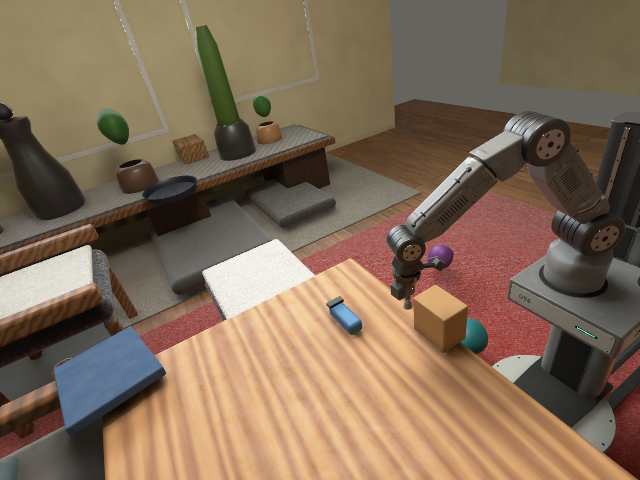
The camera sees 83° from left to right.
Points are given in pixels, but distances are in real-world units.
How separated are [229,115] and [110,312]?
212.8 centimetres

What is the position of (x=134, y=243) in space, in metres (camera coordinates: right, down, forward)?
(-1.788, 0.034, 3.490)

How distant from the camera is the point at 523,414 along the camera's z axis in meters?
0.84

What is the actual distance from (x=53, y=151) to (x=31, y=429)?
251.2 centimetres

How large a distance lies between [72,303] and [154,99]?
8.562 ft

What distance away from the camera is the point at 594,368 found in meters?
1.27

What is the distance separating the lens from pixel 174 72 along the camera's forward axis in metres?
3.58

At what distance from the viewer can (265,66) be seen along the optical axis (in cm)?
399.7

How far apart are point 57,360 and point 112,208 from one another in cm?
120.1

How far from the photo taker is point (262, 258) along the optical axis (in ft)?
6.63

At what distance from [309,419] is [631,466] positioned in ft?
4.41

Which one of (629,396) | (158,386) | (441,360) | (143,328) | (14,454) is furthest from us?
(143,328)

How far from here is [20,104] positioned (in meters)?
3.10

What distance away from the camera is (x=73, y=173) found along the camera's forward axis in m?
3.50

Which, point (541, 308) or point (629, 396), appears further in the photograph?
point (629, 396)

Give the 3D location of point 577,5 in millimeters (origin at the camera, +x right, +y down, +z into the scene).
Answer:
(3508, -3194, 4933)

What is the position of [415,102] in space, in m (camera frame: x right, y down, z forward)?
(1.639, -2.360, 6.216)

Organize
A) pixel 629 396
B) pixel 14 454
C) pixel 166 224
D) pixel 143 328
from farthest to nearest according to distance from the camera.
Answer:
pixel 166 224 > pixel 143 328 > pixel 629 396 > pixel 14 454

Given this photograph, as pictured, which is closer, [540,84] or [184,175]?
[184,175]

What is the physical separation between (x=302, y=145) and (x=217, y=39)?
139.3 centimetres

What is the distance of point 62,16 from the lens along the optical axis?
9.890 ft

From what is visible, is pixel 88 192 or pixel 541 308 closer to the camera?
pixel 541 308

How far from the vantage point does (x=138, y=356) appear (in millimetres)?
1139
